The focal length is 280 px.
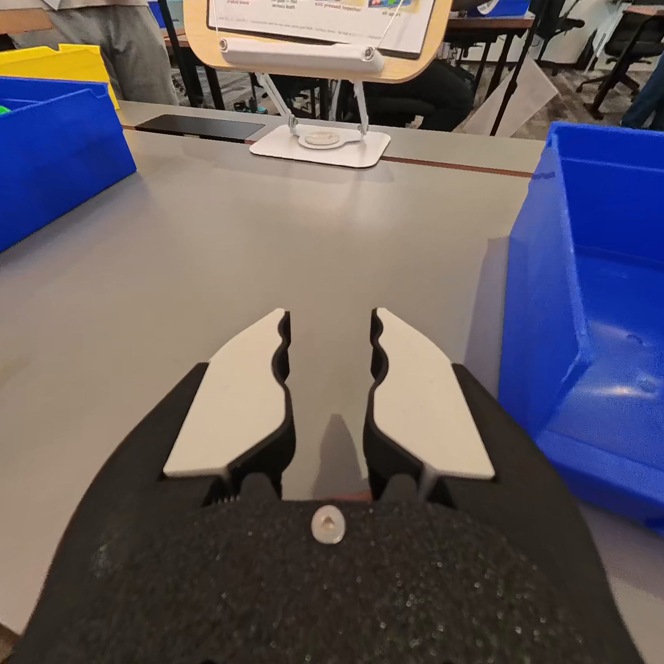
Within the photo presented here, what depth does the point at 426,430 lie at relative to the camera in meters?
0.07

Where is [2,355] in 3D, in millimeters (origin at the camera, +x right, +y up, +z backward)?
(-259, -18, -219)

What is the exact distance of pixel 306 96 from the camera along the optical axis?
243.4 centimetres

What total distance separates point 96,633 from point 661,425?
28.2 centimetres

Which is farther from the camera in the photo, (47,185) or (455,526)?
(47,185)

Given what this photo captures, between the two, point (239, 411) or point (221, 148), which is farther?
point (221, 148)

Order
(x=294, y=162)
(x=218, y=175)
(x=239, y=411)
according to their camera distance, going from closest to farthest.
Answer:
(x=239, y=411) → (x=218, y=175) → (x=294, y=162)

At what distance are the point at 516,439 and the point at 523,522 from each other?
0.067ft

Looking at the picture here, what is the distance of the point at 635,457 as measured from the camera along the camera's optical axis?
0.17 metres

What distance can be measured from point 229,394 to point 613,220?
38.9cm

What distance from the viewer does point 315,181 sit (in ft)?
1.35

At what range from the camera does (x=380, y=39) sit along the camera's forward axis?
0.33 metres

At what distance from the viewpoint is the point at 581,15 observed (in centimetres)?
403.7

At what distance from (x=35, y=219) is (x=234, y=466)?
446 millimetres

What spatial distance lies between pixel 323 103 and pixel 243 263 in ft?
8.43

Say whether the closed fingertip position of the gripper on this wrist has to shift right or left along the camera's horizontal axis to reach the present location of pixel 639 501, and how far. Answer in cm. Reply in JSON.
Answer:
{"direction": "right", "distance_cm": 13.1}

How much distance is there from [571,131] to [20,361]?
49.7 centimetres

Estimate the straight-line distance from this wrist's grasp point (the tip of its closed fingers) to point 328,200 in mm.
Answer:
285

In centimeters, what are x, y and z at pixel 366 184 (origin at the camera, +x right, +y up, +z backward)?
(5.1, 21.5, -40.6)

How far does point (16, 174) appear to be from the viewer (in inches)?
11.67

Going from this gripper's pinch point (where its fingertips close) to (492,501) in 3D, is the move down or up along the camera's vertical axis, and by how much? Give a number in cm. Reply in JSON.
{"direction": "down", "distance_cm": 4.4}

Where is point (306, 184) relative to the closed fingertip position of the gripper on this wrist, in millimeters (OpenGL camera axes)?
(-36, 205, -263)

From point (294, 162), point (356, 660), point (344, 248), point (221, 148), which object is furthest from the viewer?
point (221, 148)

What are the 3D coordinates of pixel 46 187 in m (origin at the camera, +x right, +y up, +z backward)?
(-0.334, 0.170, -0.326)

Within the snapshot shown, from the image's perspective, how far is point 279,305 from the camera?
0.829ft

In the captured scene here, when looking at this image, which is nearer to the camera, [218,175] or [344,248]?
[344,248]

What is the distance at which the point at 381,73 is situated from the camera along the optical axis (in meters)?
0.34
